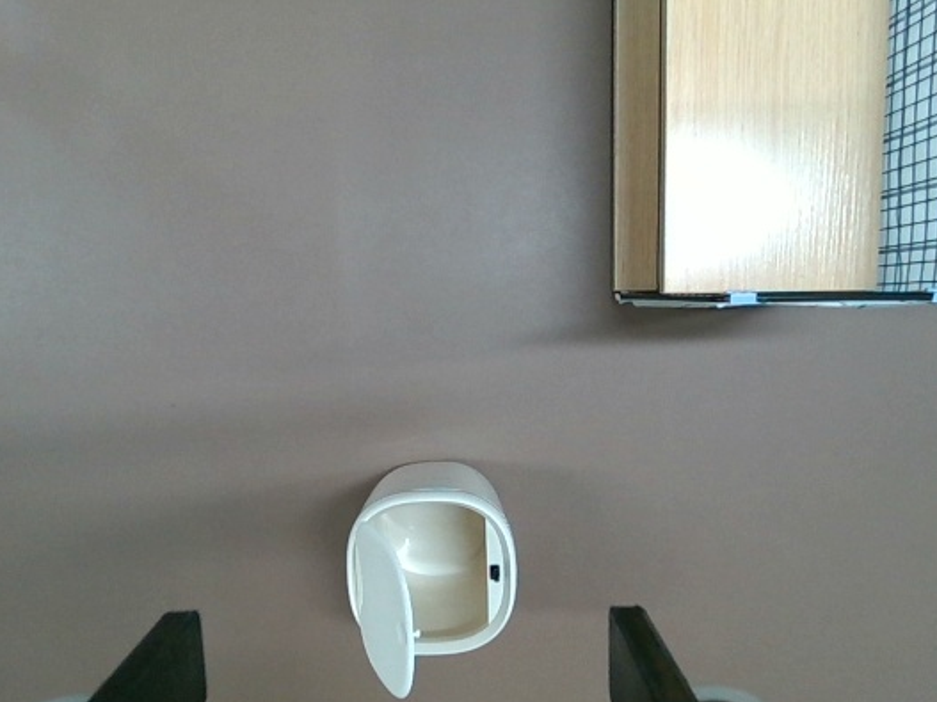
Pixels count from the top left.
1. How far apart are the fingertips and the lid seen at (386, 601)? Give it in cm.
From the fingertips, the distance to the lid seen at (386, 601) comes to 40.2 centimetres.
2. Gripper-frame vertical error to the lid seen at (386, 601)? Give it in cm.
The up/down move of the end effector in its own frame that lines it up with the lid seen at (386, 601) is 17.6 centimetres down.
